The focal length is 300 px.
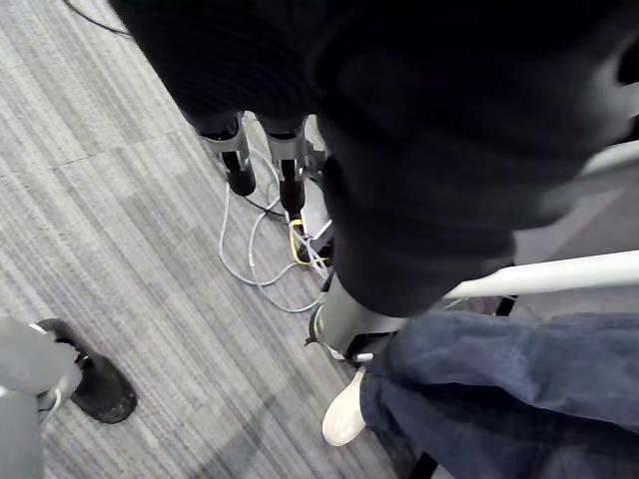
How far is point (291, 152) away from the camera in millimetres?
141

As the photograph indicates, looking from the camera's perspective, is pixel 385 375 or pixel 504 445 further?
pixel 385 375

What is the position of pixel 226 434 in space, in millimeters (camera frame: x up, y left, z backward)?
(-355, 200, -588)

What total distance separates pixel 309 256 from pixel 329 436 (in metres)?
0.421

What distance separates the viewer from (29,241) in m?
0.462

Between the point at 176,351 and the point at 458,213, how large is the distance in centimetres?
61.9

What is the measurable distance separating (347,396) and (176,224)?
55.1 cm

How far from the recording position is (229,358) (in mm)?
615

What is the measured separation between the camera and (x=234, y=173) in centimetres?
17.1

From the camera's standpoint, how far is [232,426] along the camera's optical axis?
0.597 metres

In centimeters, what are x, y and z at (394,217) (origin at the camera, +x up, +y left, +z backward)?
(0.8, -1.6, -7.3)

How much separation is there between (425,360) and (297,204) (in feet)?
1.539

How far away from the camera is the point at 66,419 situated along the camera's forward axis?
1.523 feet

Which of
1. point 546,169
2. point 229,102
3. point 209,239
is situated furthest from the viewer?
point 209,239

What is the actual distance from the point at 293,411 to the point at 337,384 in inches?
5.18

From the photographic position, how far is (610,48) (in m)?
0.039

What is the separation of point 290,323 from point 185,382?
0.240 m

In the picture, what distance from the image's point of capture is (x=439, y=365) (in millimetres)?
536

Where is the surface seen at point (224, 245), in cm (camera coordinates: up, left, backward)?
(1.1, 22.6, -64.9)

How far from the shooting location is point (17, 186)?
1.516 ft

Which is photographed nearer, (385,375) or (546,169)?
(546,169)

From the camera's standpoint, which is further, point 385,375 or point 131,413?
point 385,375

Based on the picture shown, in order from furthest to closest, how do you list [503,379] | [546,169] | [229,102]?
1. [503,379]
2. [229,102]
3. [546,169]
